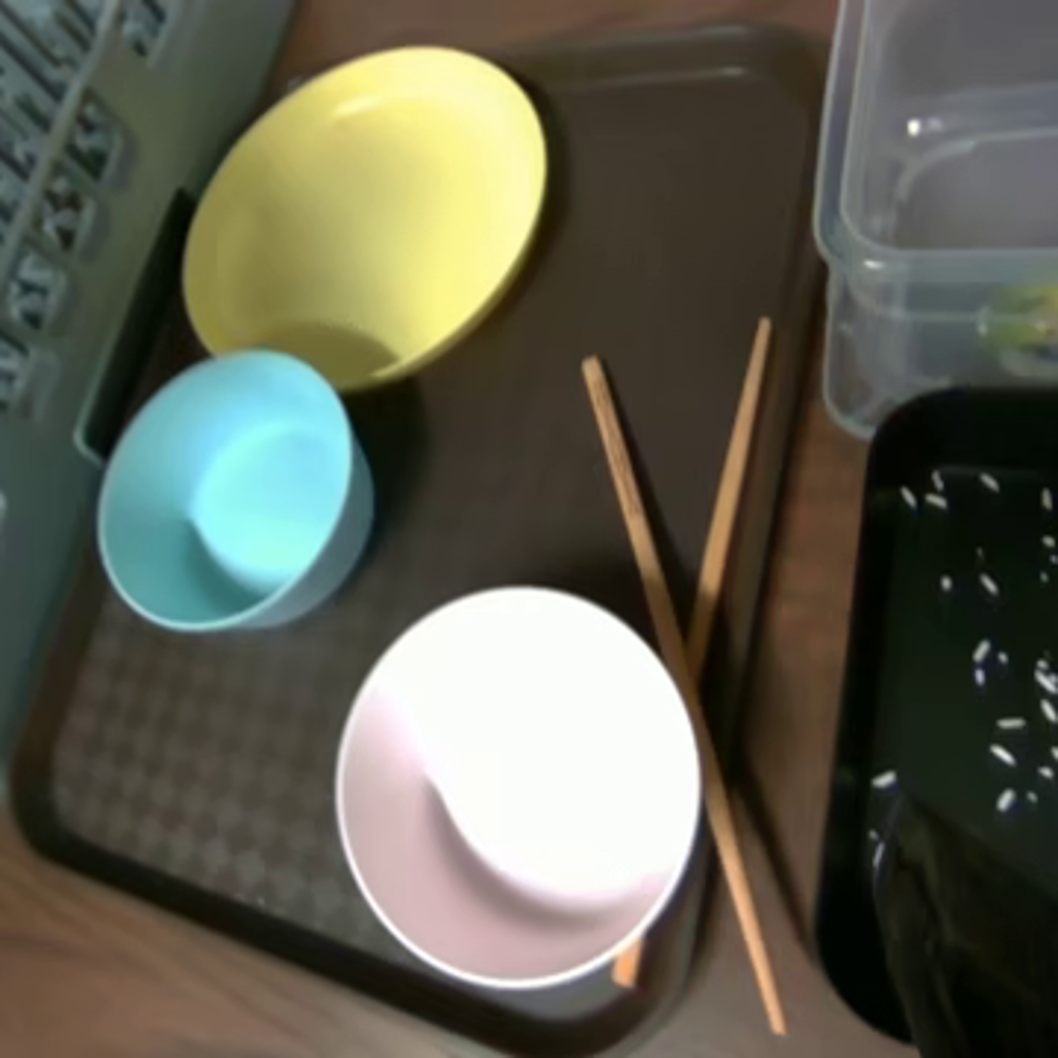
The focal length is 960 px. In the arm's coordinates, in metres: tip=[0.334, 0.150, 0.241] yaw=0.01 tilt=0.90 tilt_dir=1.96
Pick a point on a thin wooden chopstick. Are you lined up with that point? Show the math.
Thin wooden chopstick: at (768, 994)
Spot straight below the gripper: (727, 905)
Gap right in the image ~ 0.010 m
Gap up in the image ~ -0.025 m
Image right, in the arm's axes = (cos(yaw), sin(yaw)) = (cos(0.01), sin(0.01)) = (1.000, 0.010)
Image up, in the arm's axes = (-sin(yaw), cos(yaw)) = (-0.010, 1.000)
Move = gap right * image right + gap up * image up = 0.010 * (1.000, 0.010) + (-0.025) * (-0.010, 1.000) = (0.010, -0.025) m
Goal = tip + move = (0.334, 0.150) + (0.010, -0.025) = (0.344, 0.125) m
Length of the move = sqrt(0.010**2 + (-0.025)**2) = 0.027 m
Lined up (within 0.02 m)? 0.027 >= 0.02, so no
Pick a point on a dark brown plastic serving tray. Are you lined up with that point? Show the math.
Dark brown plastic serving tray: at (174, 768)
Spot straight below the gripper: (727, 905)
Gap right in the image ~ -0.217 m
Gap up in the image ~ 0.053 m
Image right, in the arm's axes = (cos(yaw), sin(yaw)) = (cos(0.01), sin(0.01)) = (1.000, 0.010)
Image up, in the arm's axes = (-sin(yaw), cos(yaw)) = (-0.010, 1.000)
Move = gap right * image right + gap up * image up = -0.217 * (1.000, 0.010) + 0.053 * (-0.010, 1.000) = (-0.218, 0.051) m
Goal = tip + move = (0.334, 0.150) + (-0.218, 0.051) = (0.116, 0.201) m
Length of the move = sqrt((-0.218)**2 + 0.051**2) = 0.224 m
Lined up (within 0.02 m)? 0.224 >= 0.02, so no
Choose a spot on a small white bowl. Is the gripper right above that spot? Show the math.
Small white bowl: at (518, 759)
Spot straight below the gripper: (727, 905)
Gap right in the image ~ -0.065 m
Gap up in the image ~ 0.049 m
Image right, in the arm's axes = (cos(yaw), sin(yaw)) = (cos(0.01), sin(0.01)) = (1.000, 0.010)
Image up, in the arm's axes = (-sin(yaw), cos(yaw)) = (-0.010, 1.000)
Move = gap right * image right + gap up * image up = -0.065 * (1.000, 0.010) + 0.049 * (-0.010, 1.000) = (-0.065, 0.048) m
Goal = tip + move = (0.334, 0.150) + (-0.065, 0.048) = (0.269, 0.198) m
Length of the move = sqrt((-0.065)**2 + 0.048**2) = 0.081 m
Lined up (within 0.02 m)? 0.081 >= 0.02, so no
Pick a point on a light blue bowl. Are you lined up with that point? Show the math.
Light blue bowl: at (239, 480)
Spot straight below the gripper: (727, 905)
Gap right in the image ~ -0.191 m
Gap up in the image ~ 0.180 m
Image right, in the arm's axes = (cos(yaw), sin(yaw)) = (cos(0.01), sin(0.01)) = (1.000, 0.010)
Image up, in the arm's axes = (-sin(yaw), cos(yaw)) = (-0.010, 1.000)
Move = gap right * image right + gap up * image up = -0.191 * (1.000, 0.010) + 0.180 * (-0.010, 1.000) = (-0.193, 0.178) m
Goal = tip + move = (0.334, 0.150) + (-0.193, 0.178) = (0.141, 0.328) m
Length of the move = sqrt((-0.193)**2 + 0.178**2) = 0.263 m
Lined up (within 0.02 m)? 0.263 >= 0.02, so no
